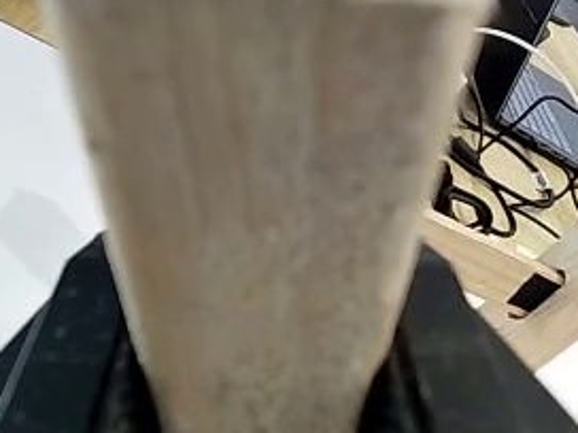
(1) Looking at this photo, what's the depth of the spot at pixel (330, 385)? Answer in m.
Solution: About 0.063 m
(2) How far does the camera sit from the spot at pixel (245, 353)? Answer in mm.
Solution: About 60 mm
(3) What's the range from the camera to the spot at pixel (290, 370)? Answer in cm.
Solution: About 6.2 cm
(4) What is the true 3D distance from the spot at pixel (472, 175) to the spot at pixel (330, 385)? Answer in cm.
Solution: About 67.3 cm
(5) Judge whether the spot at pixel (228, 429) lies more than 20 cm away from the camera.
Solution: No
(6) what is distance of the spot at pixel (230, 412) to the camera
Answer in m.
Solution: About 0.065 m
